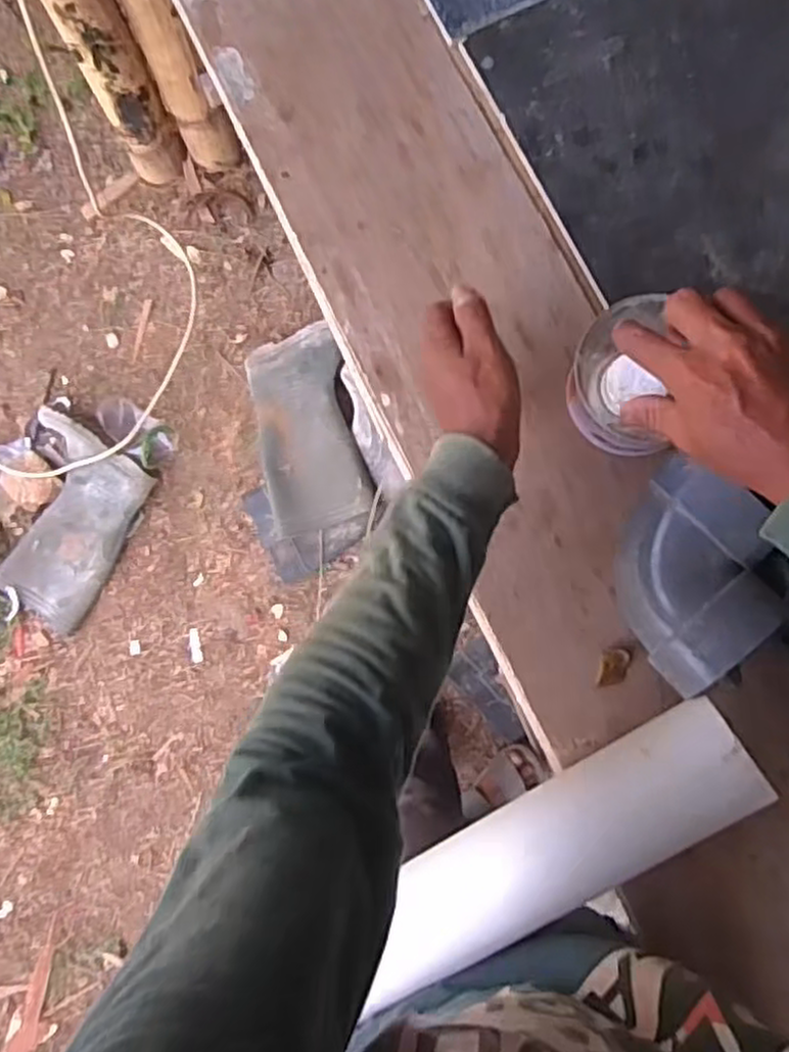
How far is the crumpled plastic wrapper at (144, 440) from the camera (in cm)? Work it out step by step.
Edge pixels: (99, 405), (170, 460)
True span ≈ 17.2 cm
Span in pixels = √((170 - 99)² + (460 - 405)²) = 90 px
Focal length ≈ 750 px
Distance from the camera = focal length × true span / span in pixels = 750 × 17.2 / 90 = 143.3 cm
